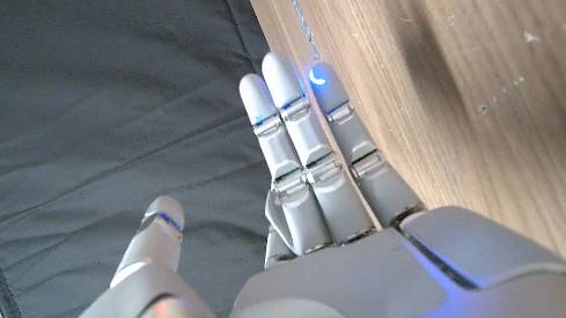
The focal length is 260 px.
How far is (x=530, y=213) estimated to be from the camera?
127 mm

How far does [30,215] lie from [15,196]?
58 mm

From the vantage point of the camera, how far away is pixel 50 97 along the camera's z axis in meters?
0.648

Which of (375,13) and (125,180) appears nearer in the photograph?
(375,13)

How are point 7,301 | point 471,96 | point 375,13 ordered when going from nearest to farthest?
point 471,96, point 375,13, point 7,301

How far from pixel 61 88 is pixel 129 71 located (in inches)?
6.80

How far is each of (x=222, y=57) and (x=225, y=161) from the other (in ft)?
0.758

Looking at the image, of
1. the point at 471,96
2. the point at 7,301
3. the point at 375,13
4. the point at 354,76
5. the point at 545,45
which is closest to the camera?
the point at 545,45

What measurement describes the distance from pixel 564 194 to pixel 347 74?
191 millimetres

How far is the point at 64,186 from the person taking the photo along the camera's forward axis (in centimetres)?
63.7

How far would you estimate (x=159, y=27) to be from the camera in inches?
25.71

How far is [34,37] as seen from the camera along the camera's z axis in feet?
2.154

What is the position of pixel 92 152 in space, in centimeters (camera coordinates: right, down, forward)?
(-47.3, -1.4, 63.9)

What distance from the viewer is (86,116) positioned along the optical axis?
0.644 metres

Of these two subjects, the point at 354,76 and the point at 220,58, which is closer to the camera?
the point at 354,76

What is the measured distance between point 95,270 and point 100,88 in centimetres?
41.7

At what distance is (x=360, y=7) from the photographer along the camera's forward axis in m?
0.209

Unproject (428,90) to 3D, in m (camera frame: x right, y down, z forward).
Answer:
(0.092, -0.039, 0.167)

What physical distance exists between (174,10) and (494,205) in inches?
28.65

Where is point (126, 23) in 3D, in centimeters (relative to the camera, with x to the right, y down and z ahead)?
(-38.1, -30.0, 65.5)

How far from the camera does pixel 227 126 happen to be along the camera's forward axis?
0.638 metres

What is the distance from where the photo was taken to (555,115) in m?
0.105

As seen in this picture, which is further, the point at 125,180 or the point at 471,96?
the point at 125,180
